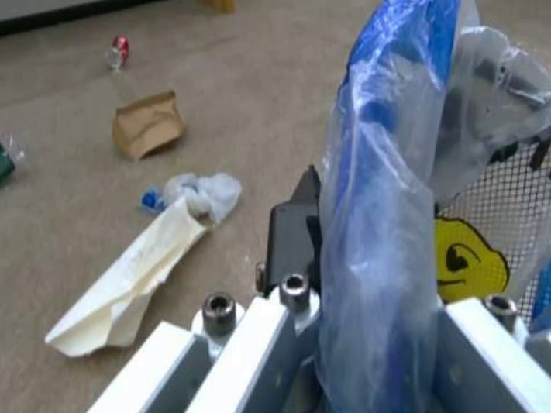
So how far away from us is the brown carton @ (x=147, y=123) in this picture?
86.1 cm
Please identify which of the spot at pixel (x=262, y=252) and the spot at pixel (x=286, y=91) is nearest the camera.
The spot at pixel (x=262, y=252)
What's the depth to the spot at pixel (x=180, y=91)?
111.3 cm
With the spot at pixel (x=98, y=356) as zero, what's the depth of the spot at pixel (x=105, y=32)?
109.8 cm
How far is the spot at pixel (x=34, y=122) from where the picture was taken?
105.1 cm
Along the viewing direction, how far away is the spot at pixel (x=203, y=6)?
179.1 cm
